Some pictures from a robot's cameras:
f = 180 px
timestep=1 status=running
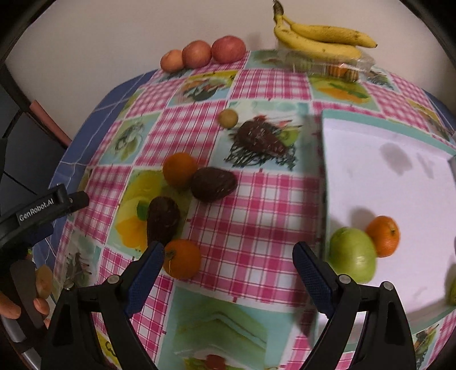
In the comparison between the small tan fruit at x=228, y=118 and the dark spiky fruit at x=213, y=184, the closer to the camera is the dark spiky fruit.
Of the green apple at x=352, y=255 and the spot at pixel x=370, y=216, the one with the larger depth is the spot at pixel x=370, y=216.
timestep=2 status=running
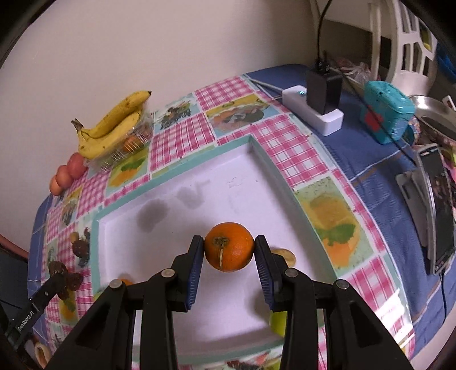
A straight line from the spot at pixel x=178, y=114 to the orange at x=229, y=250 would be 35.7 cm long.
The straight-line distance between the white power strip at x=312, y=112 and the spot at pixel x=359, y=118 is 10.8 cm.
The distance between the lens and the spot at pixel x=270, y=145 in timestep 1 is 16.7 cm.
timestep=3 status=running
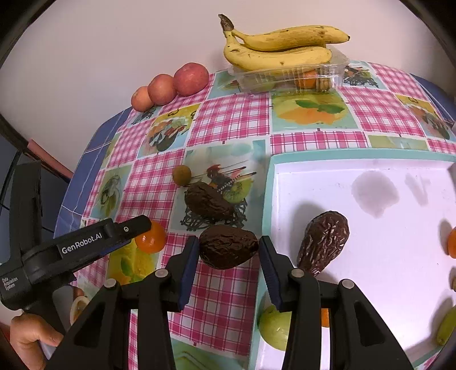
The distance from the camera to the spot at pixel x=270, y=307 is 10.8 cm.
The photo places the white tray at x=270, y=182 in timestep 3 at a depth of 15.1 cm.
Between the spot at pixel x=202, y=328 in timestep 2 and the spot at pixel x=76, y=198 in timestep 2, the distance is 43.5 cm.
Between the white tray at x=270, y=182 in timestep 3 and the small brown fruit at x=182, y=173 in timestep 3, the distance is 11.0 cm.
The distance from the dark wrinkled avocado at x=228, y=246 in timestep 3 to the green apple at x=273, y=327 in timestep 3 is 6.8 cm.
